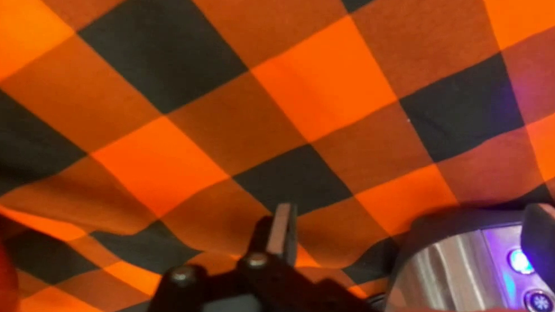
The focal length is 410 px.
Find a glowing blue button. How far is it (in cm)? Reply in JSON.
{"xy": [519, 261], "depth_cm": 17.0}
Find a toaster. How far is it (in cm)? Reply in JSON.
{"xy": [442, 275], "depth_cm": 18.1}
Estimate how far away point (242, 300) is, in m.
0.111
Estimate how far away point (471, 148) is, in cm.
17.1
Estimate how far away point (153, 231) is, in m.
0.194
